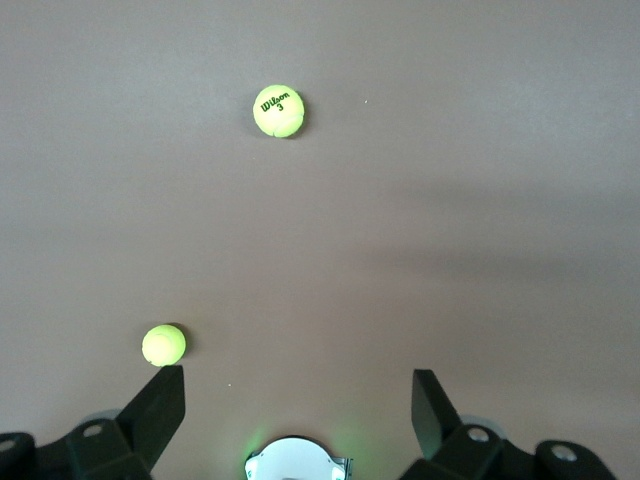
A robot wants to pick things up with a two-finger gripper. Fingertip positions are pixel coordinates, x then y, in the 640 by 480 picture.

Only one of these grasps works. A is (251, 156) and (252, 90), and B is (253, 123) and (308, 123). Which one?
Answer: B

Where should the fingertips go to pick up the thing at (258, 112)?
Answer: [[271, 143], [290, 80]]

